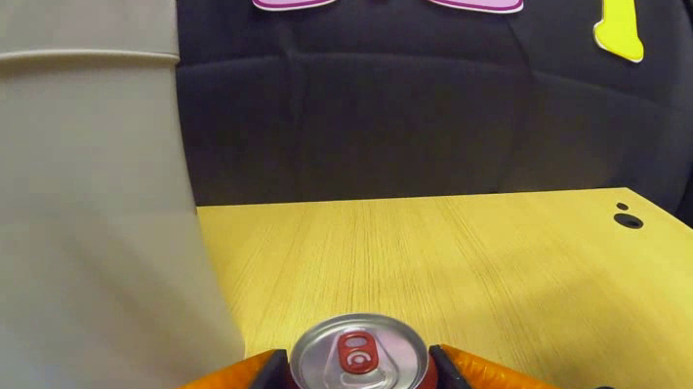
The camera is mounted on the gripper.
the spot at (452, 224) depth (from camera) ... 16.6in
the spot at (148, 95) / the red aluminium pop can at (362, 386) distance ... 7.4in
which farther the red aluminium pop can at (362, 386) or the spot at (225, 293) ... the spot at (225, 293)
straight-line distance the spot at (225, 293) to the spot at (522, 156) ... 19.4in
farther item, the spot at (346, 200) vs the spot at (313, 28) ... the spot at (346, 200)
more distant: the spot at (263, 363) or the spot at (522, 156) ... the spot at (522, 156)
